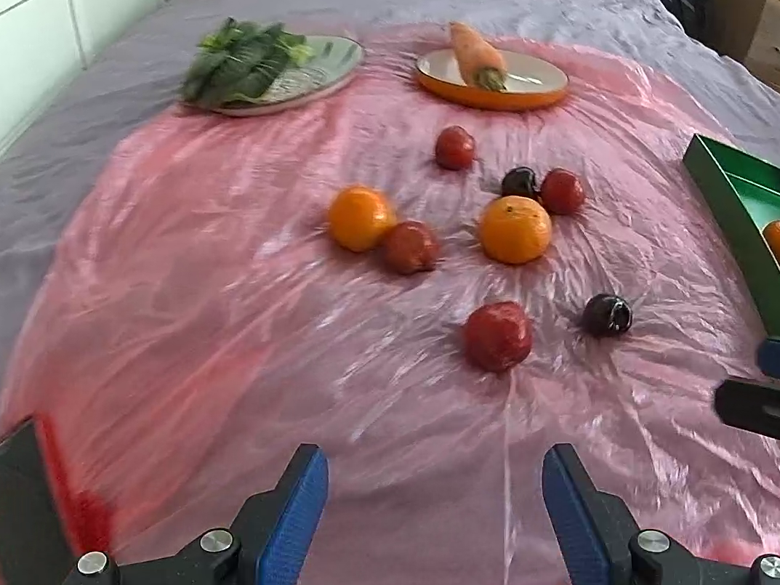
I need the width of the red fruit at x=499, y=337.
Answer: 3.4 centimetres.
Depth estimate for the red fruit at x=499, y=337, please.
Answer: 21.6 centimetres.
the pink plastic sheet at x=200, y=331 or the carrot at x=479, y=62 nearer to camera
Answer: The pink plastic sheet.
